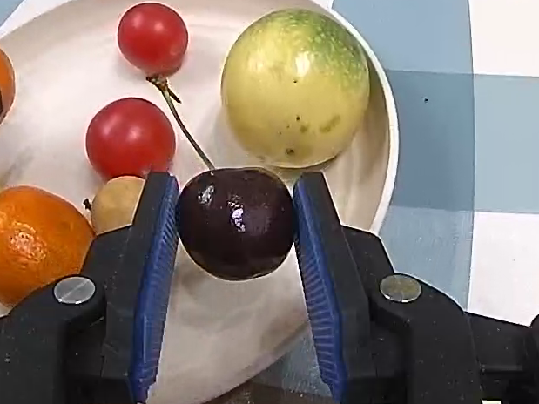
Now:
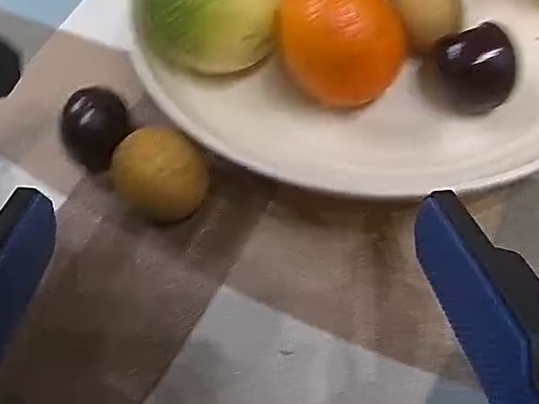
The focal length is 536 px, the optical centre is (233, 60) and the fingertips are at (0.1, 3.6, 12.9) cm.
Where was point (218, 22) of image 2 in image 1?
out of view
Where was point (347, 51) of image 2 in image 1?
[24, 278]
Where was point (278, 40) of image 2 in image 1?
out of view
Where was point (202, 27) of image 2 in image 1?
out of view
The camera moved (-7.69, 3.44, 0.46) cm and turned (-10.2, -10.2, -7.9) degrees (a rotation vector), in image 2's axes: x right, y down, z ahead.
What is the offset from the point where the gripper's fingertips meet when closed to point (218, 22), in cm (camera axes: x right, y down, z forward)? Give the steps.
Same point in image 1: out of view, so can't triangulate
Depth ~ 17.4 cm
Right of the camera = (x - centre x) * depth / focal length = (218 - 233) * 17.4 / 536 = -0.5 cm
Down from the camera = (y - centre y) * depth / focal length = (22 - 60) * 17.4 / 536 = -1.2 cm
Offset = (right, down, depth) - fingertips = (-0.5, -1.2, 17.4) - (0.1, 3.6, 12.9) = (-0.6, -4.8, 4.5) cm
Between the fingers? no
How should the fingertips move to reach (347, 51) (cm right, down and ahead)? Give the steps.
Same point in image 1: (24, 278)
Lens distortion: too large to triangulate
Depth ~ 15.8 cm
Right of the camera = (x - centre x) * depth / focal length = (347 - 233) * 15.8 / 536 = 3.4 cm
Down from the camera = (y - centre y) * depth / focal length = (51 - 60) * 15.8 / 536 = -0.3 cm
Offset = (right, down, depth) - fingertips = (3.4, -0.3, 15.8) - (0.1, 3.6, 12.9) = (3.3, -3.9, 2.9) cm
Between the fingers? no
